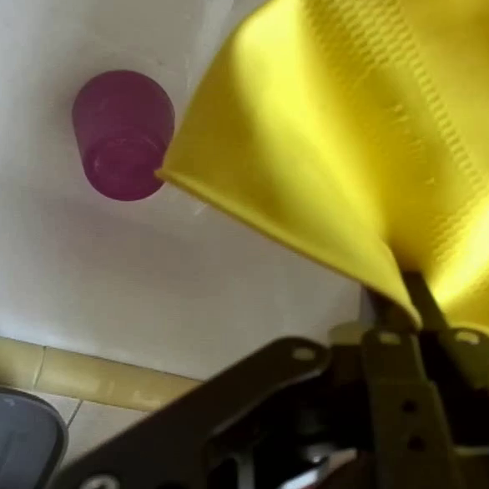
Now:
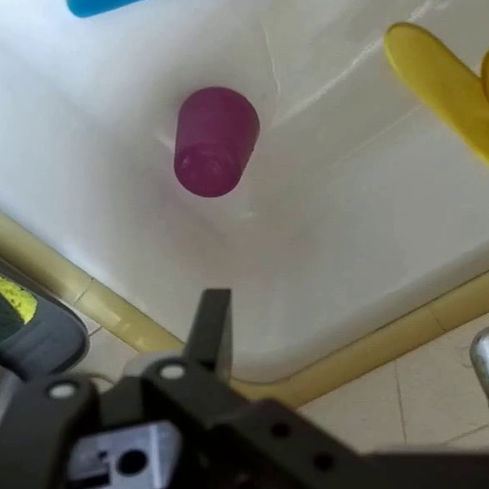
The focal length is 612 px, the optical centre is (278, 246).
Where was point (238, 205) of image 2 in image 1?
[187, 202]
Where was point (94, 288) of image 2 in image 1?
[52, 357]
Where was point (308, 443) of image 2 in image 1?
on the gripper
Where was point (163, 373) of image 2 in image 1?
on the gripper
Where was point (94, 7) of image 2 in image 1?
out of view
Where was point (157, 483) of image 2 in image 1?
on the gripper
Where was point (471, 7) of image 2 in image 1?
out of view
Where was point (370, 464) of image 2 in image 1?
on the gripper
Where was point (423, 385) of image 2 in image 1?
hidden
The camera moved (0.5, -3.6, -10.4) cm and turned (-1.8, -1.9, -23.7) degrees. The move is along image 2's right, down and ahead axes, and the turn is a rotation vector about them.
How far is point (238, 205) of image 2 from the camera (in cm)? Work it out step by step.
Same point in image 1: (187, 202)
Lens distortion: small
Without the rotation = (187, 202) rotated by (1.8, 1.9, 23.7) degrees = (236, 155)
Parallax in y = 155 - 205 = -50 px
Pixels from centre = 155 - 246 = -91 px
Depth = (focal length × move down - pixels from centre × move ahead) / parallax = (612 × (-3.6) - (-91) × (-10.4)) / (-50) = (-2203.2 - 946.4) / (-50) = -3149.6 / (-50) = 63.0 cm
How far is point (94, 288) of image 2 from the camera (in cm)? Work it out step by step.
Same point in image 1: (52, 357)
Lens distortion: small
Without the rotation = (52, 357) rotated by (1.8, 1.9, 23.7) degrees = (54, 242)
Parallax in y = 242 - 288 = -46 px
Pixels from centre = 242 - 246 = -4 px
Depth = (focal length × move down - pixels from centre × move ahead) / parallax = (612 × (-3.6) - (-4) × (-10.4)) / (-46) = (-2203.2 - 41.6) / (-46) = -2244.8 / (-46) = 48.8 cm
